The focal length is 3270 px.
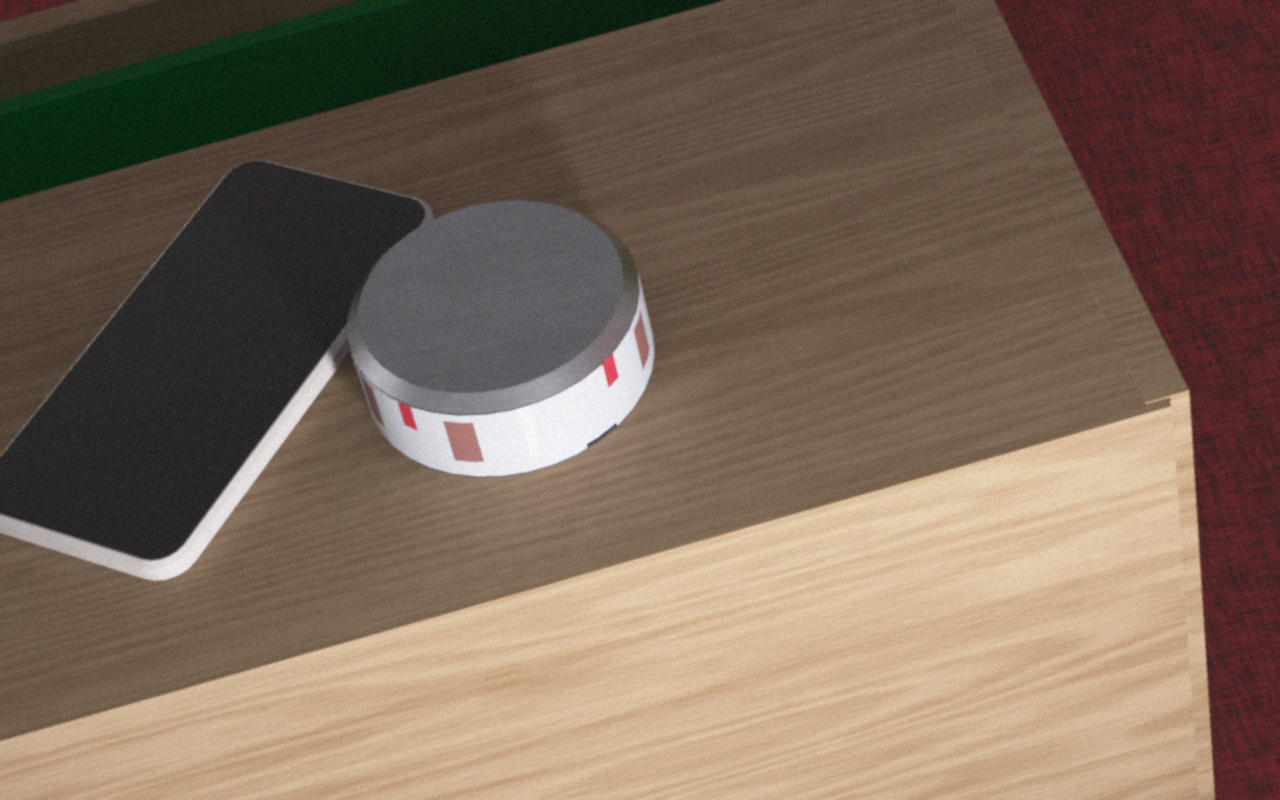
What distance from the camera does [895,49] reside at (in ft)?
3.376

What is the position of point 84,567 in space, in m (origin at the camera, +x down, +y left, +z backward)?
(0.048, 0.158, -0.934)

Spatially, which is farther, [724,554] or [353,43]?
[353,43]

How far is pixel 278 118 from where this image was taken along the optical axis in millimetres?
1171

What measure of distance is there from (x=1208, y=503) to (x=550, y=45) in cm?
175.6

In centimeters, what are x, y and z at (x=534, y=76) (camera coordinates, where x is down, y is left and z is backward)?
(-10.4, 3.4, -104.9)

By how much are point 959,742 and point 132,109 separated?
380 mm

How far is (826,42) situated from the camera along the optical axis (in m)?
1.037

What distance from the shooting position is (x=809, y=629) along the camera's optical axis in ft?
3.080

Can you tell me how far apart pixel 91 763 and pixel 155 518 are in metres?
0.072

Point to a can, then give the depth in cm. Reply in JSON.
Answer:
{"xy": [502, 338], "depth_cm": 91.9}

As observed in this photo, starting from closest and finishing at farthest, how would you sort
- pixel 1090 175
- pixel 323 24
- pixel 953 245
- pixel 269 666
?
1. pixel 269 666
2. pixel 953 245
3. pixel 323 24
4. pixel 1090 175

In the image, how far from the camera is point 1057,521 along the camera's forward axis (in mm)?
930

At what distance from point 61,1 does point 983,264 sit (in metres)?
2.766

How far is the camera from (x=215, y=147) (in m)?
1.051

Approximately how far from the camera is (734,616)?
927mm

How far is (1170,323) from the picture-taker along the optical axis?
299.0cm

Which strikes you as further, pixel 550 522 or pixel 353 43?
pixel 353 43
